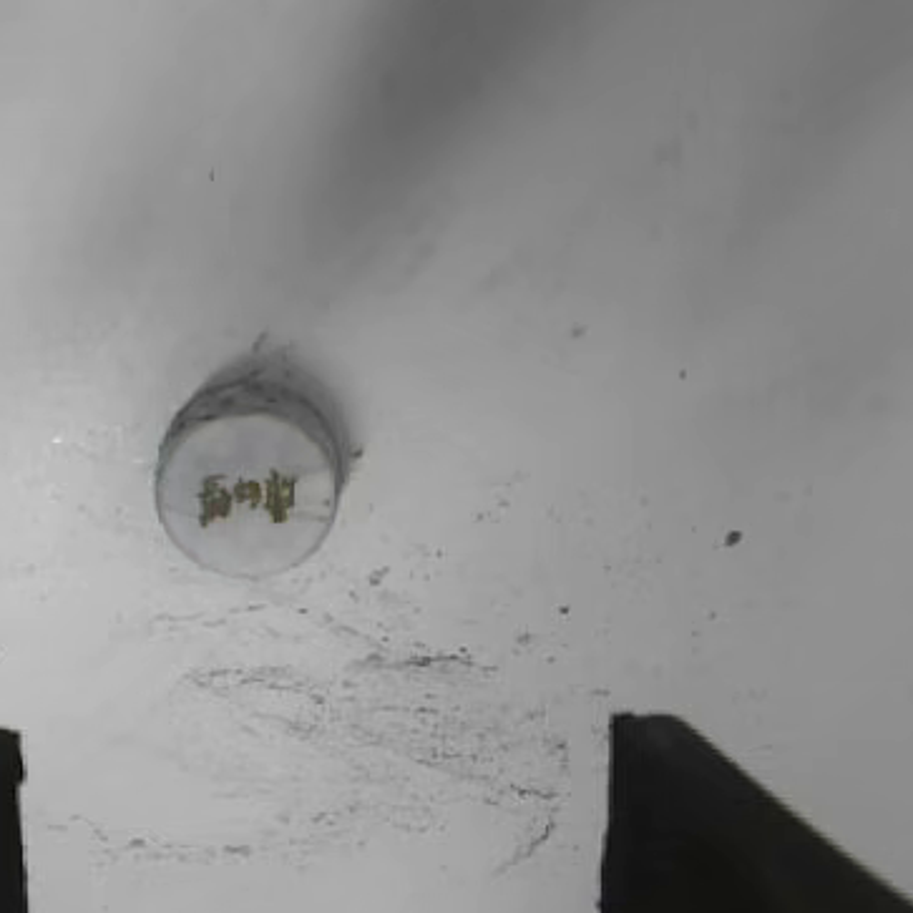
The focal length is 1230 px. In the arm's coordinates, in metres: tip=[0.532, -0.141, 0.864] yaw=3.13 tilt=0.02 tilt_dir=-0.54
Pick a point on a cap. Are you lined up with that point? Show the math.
Cap: pixel (250, 491)
Spot straight below the gripper: (324, 516)
Offset right in the picture: about -0.011 m
Offset up in the picture: about 0.004 m
Picture right, in the arm's axes = (cos(yaw), sin(yaw)) = (cos(3.13), sin(3.13)) = (-1.000, 0.012)
Picture up, in the arm's axes = (-sin(yaw), cos(yaw)) = (-0.012, -1.000)
Move = offset right * picture right + offset up * picture up = -0.011 * (-1.000, 0.012) + 0.004 * (-0.012, -1.000) = (0.011, -0.004) m
Target = tip + move = (0.532, -0.141) + (0.011, -0.004) = (0.543, -0.145) m
Length of the move = sqrt(0.011^2 + (-0.004)^2) = 0.012 m
Lined up (within 0.02 m)? 0.012 < 0.02, so yes
